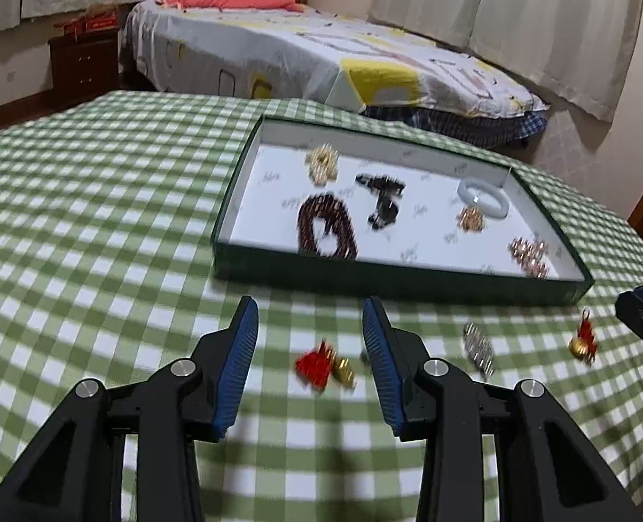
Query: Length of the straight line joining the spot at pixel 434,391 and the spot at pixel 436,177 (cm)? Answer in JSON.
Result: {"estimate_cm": 34.7}
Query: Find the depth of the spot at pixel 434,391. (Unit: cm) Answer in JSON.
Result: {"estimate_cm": 7.5}
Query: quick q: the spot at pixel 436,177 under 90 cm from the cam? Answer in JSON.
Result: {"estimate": true}
